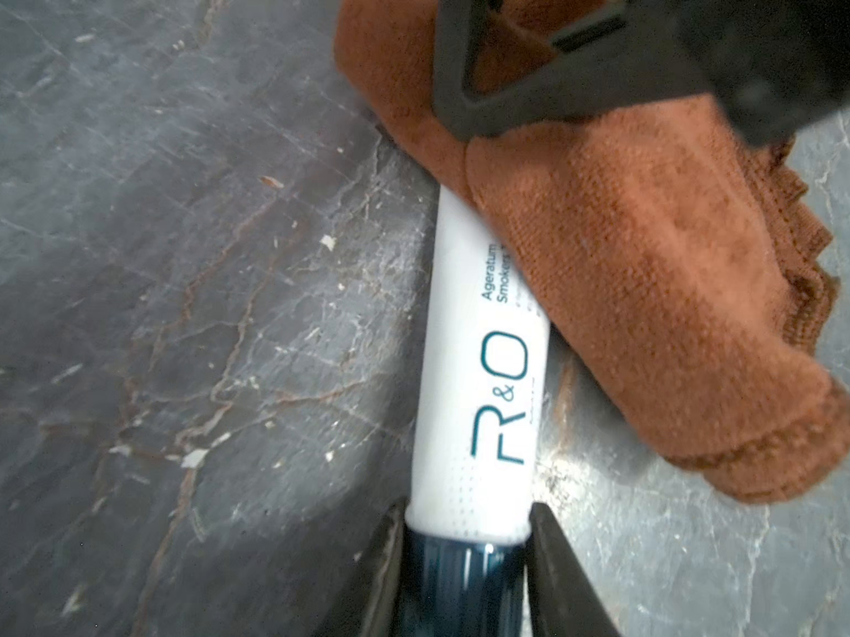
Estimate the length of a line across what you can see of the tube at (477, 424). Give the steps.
Real span ≈ 3.1 cm
Opposite edges: (417, 419), (538, 430)
Apparent span = √((538 − 417)² + (430 − 419)²) = 121 px
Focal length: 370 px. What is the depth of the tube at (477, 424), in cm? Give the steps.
Depth = focal length × real span ÷ apparent span = 370 × 3.1 ÷ 121 = 9.5 cm
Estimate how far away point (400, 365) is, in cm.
11.1
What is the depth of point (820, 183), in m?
0.19
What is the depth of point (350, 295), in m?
0.11
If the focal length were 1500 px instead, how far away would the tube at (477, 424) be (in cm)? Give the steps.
Depth = focal length × real span ÷ apparent span = 1500 × 3.1 ÷ 121 = 38.4 cm
